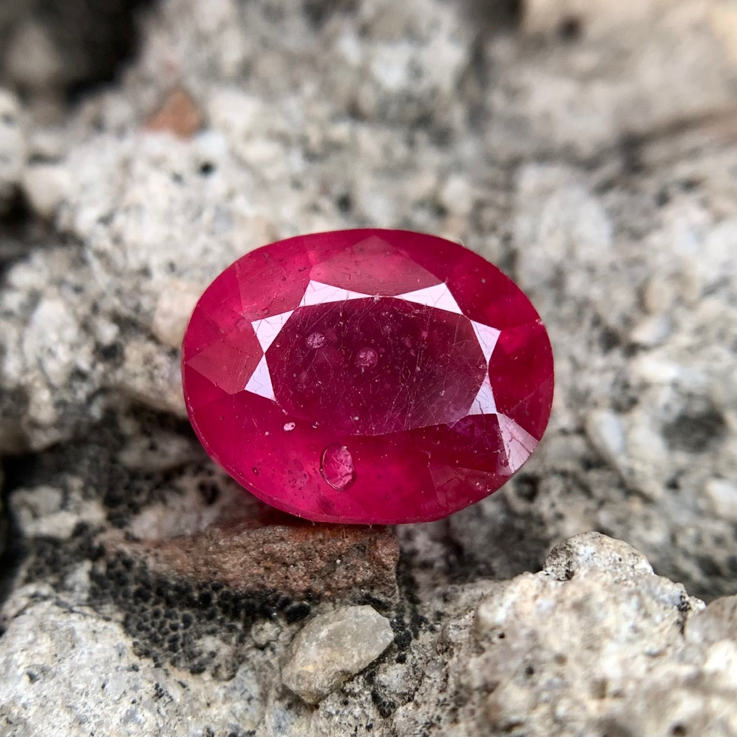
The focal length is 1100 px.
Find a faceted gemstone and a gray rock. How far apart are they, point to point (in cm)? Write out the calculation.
Faceted gemstone: at (368, 376), depth ≈ 3.4 cm
Gray rock: at (334, 650), depth ≈ 3.5 cm
Difference in the image plane ≈ 0.9 cm
Depth difference = 3.5 − 3.4 = 0.1 cm
Distance = √(difference in the image plane² + depth difference²) = √(0.9² + 0.1²) = 0.9 cm
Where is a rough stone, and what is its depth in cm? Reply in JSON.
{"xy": [285, 558], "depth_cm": 3.6}
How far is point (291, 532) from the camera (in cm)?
3.6
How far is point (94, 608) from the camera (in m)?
0.04
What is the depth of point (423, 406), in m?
0.03
